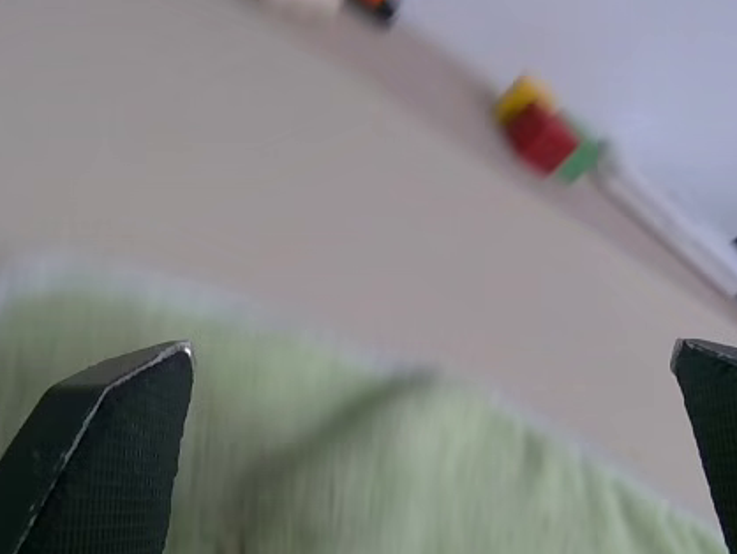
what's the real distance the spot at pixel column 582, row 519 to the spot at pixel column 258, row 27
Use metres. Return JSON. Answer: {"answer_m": 0.308}
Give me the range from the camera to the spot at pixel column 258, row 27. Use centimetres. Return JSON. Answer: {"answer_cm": 40.0}
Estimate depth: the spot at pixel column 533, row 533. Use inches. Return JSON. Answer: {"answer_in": 9.5}
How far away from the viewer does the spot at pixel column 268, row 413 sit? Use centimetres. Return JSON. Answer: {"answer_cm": 19.6}
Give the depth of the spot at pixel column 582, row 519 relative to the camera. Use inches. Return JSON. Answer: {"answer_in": 10.5}
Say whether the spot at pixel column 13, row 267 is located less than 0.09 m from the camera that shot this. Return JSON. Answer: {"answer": false}
